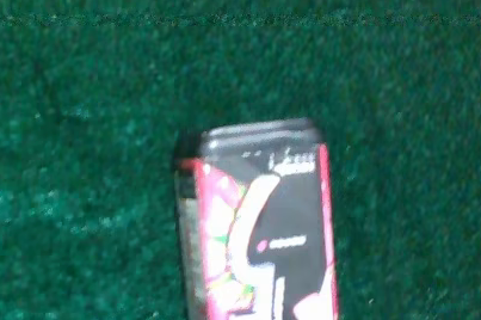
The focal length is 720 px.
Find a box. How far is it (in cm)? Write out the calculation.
Position in the image: (264, 254)
Opposite edges: (182, 260), (333, 247)
Size in pixels = √((333 − 182)² + (260 − 247)²) = 152 px
Physical size ≈ 5.0 cm
Depth = focal length × physical size ÷ size in pixels = 720 × 5.0 ÷ 152 = 23.7 cm
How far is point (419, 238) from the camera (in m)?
0.274
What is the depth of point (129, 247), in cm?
25.0
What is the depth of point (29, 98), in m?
0.237
